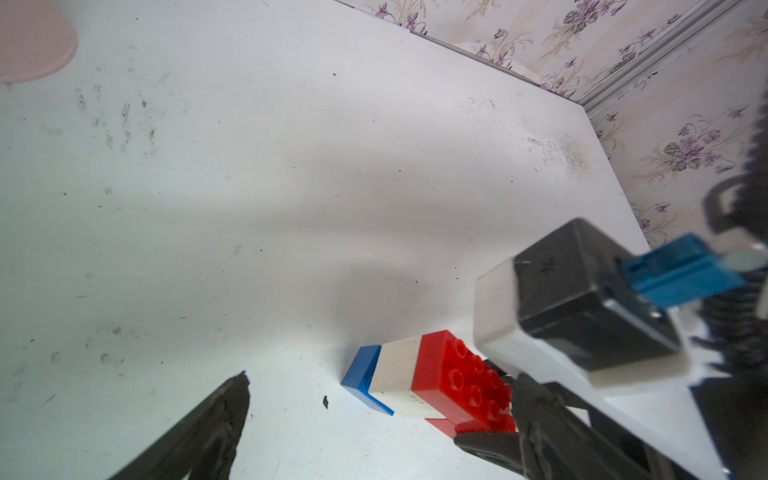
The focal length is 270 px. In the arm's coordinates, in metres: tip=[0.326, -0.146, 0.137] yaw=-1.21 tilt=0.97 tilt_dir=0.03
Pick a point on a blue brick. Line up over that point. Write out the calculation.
Blue brick: pixel (356, 382)
Where the gripper would land: (306, 377)
Gap right in the image ≈ 0.032 m
Gap up in the image ≈ -0.003 m
Image right, in the arm's axes = (cos(yaw), sin(yaw)) = (cos(-1.21), sin(-1.21)) = (0.353, -0.936)
Image up, in the arm's axes = (-sin(yaw), cos(yaw)) = (0.936, 0.353)
Move = gap right × image right + gap up × image up = 0.032 × (0.353, -0.936) + (-0.003) × (0.936, 0.353) = (0.008, -0.031) m
New position = tip + move = (0.326, -0.146) + (0.008, -0.031) = (0.334, -0.177) m
Length of the move = √(0.008² + (-0.031)²) = 0.032 m
Lined up to begin with (within 0.02 m)? 0.032 ≥ 0.02, so no
